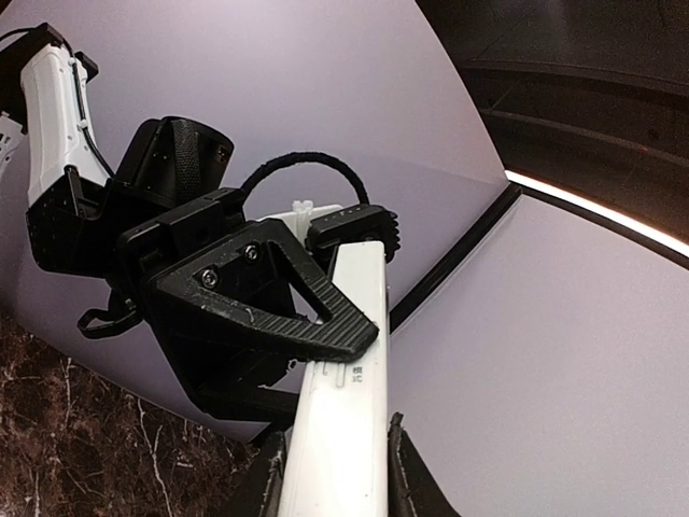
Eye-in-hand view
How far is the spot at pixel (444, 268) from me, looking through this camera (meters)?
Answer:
0.877 m
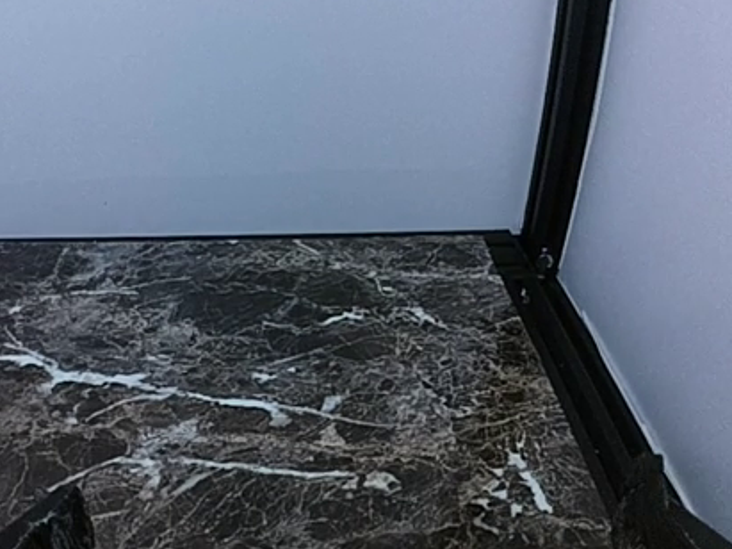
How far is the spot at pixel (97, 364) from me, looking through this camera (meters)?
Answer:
0.328 m
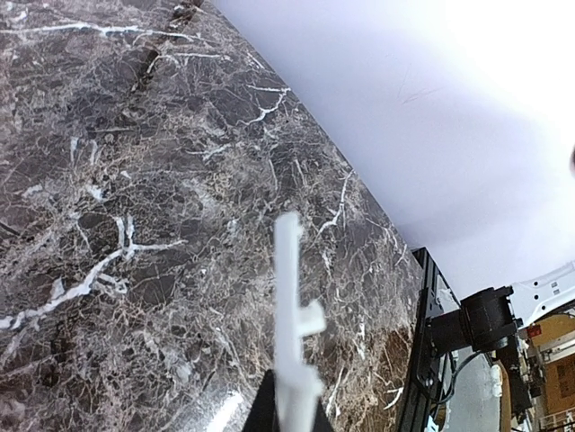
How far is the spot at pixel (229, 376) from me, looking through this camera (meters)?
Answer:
0.199 m
